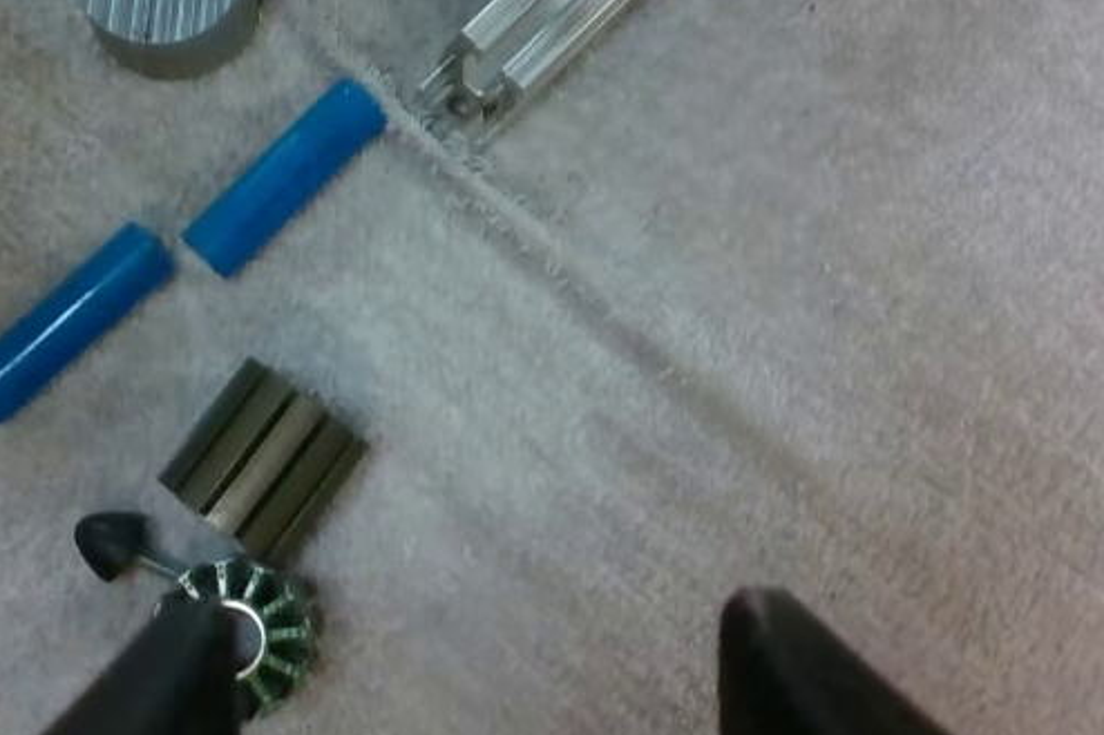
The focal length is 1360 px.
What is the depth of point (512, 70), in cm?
36.9
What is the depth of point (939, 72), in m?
0.395
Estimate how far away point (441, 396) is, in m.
0.377
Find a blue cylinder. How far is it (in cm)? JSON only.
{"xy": [132, 264], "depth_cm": 36.7}
